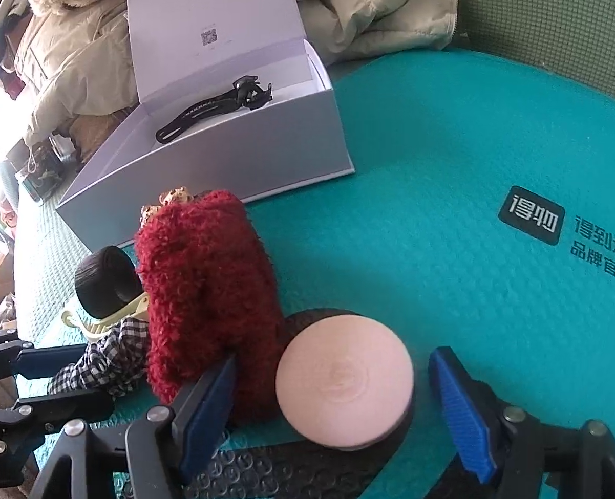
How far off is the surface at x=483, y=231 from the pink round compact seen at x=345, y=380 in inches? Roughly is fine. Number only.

4

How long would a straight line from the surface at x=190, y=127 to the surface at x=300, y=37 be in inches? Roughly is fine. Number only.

7

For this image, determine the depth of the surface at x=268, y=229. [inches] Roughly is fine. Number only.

8

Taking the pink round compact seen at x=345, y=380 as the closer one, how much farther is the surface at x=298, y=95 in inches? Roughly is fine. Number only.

9

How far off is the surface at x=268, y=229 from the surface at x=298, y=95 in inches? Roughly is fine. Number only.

8

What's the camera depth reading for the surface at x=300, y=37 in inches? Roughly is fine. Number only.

12

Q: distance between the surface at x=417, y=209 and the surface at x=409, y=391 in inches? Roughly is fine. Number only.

4

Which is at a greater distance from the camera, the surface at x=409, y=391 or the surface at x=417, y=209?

surface at x=417, y=209

